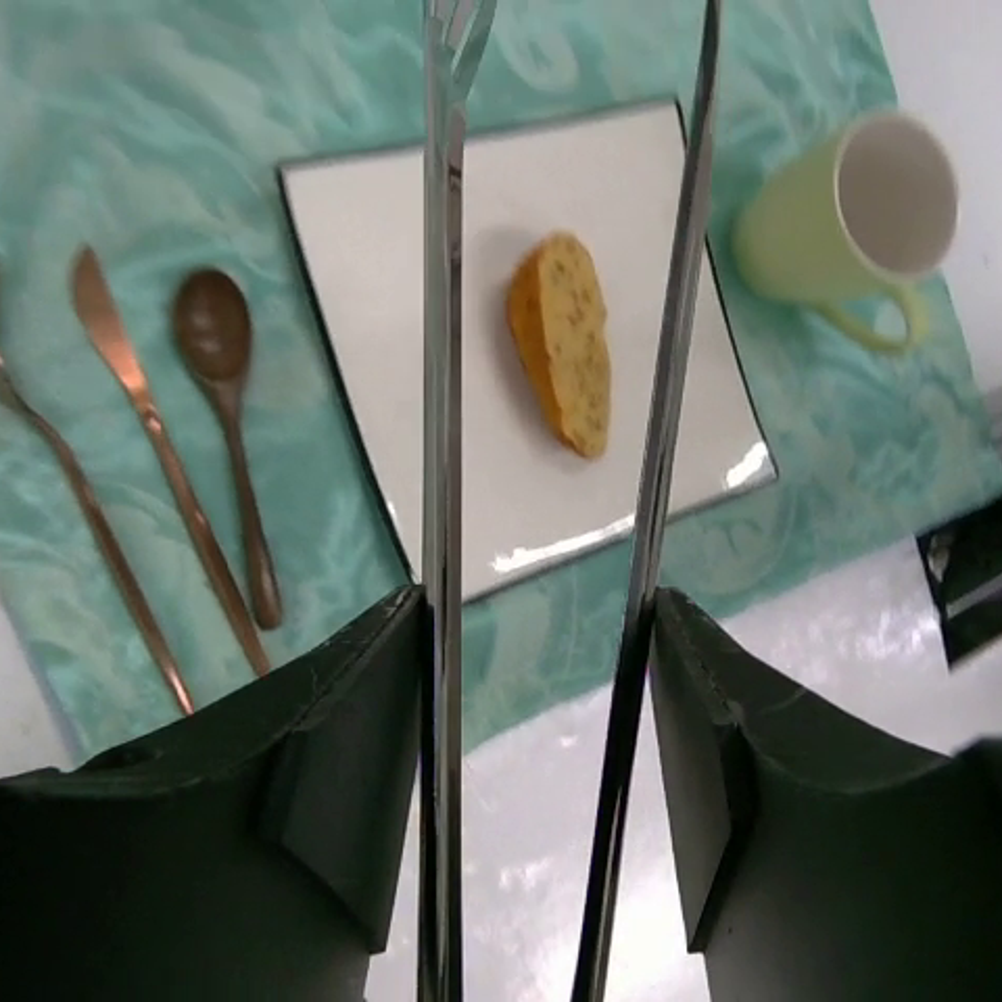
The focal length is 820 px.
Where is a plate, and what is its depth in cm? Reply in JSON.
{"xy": [600, 176], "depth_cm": 42.1}
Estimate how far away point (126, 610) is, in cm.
35.1
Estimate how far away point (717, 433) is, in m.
0.454
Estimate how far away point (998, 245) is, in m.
0.553
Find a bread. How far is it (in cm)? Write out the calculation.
Position in the image: (554, 301)
Edges: (538, 244), (594, 456)
Size in pixels = sqrt((594 - 538)^2 + (456 - 244)^2) = 219 px
True size: about 10.5 cm
Distance = focal length * true size / size in pixels = 820 * 10.5 / 219 = 39.3 cm
